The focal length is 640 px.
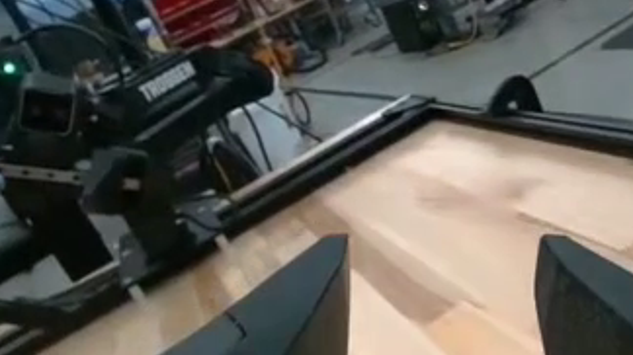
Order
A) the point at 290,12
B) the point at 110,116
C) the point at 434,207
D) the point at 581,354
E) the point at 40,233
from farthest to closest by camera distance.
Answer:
the point at 290,12 > the point at 40,233 > the point at 110,116 > the point at 434,207 > the point at 581,354

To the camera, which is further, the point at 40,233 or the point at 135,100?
the point at 40,233

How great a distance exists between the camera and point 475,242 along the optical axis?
1.515 feet

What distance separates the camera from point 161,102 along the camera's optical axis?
0.772m

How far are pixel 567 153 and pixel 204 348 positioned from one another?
0.508 metres

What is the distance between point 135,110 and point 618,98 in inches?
91.66

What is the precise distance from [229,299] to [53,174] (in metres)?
0.208

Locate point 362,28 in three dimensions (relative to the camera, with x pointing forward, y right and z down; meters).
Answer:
(5.308, 0.400, -1.271)

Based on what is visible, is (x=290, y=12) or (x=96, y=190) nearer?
(x=96, y=190)

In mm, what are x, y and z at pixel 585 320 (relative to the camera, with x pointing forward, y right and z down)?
(82, 36, 19)

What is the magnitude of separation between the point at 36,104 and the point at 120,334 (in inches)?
8.96

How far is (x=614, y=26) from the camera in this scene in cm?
331.8

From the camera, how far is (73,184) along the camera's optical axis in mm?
631

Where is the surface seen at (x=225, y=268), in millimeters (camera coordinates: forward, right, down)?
(650, -89, 90)

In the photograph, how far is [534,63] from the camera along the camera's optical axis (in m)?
3.305

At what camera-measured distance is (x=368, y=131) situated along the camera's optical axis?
800 mm

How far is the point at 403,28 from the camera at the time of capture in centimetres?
508.9

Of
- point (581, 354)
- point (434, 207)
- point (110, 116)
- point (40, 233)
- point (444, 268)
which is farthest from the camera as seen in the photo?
point (40, 233)

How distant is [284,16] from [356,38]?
632mm

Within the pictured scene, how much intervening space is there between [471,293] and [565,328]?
1.091 feet

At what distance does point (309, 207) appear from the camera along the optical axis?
691 millimetres

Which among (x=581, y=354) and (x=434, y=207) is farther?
(x=434, y=207)

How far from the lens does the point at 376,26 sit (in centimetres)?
530.8
